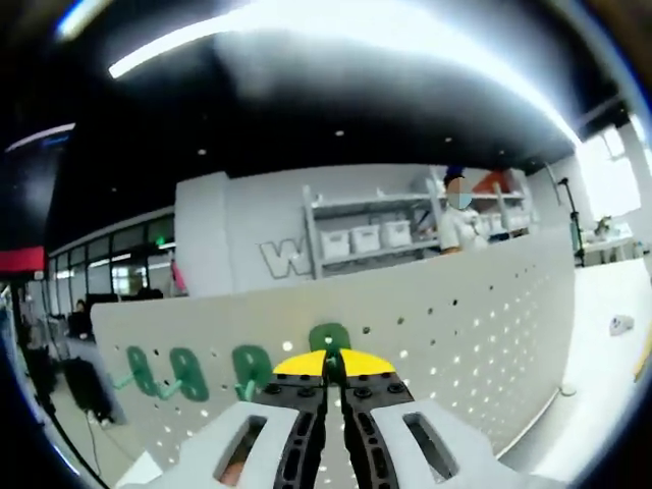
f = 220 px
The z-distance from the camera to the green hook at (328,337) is five inches.
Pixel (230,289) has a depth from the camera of ninety inches.
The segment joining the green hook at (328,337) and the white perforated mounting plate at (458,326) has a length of four inches.
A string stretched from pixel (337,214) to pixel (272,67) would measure sixty-nine inches.
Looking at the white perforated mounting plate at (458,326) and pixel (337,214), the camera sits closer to the white perforated mounting plate at (458,326).
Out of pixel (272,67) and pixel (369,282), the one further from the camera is pixel (272,67).
